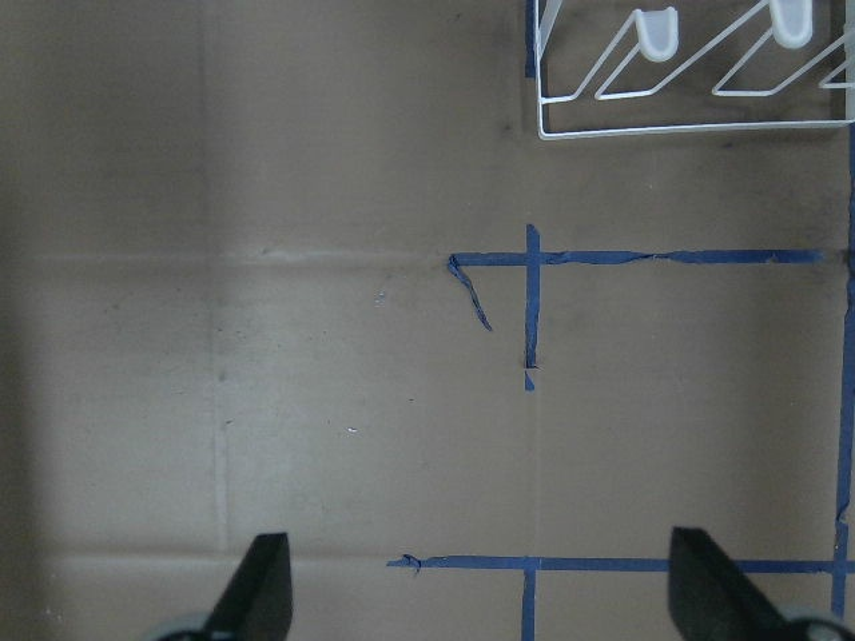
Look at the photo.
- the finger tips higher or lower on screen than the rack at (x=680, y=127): lower
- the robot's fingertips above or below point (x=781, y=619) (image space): above
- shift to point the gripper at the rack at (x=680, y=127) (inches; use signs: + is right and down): 6.8, -6.6
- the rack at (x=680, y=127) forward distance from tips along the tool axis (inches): 12.6
